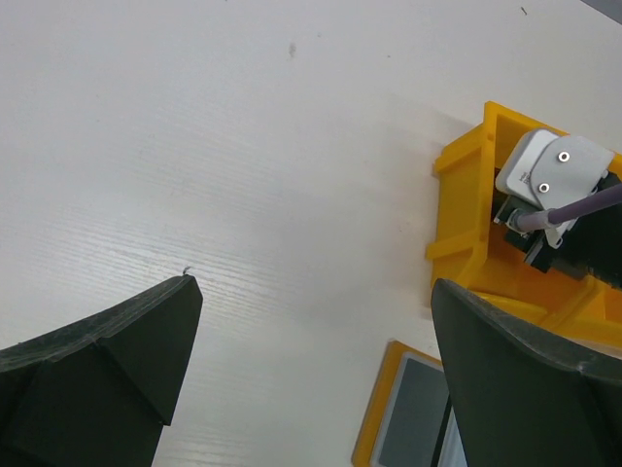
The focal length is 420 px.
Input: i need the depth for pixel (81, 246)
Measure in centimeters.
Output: about 30.4 cm
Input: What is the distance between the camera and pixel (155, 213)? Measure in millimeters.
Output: about 325 mm
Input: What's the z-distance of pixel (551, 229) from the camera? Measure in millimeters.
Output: about 263 mm
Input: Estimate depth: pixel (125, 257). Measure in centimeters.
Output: about 31.1 cm
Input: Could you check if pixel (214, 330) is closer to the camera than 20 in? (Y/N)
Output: Y
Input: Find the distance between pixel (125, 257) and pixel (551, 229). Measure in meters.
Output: about 0.293 m
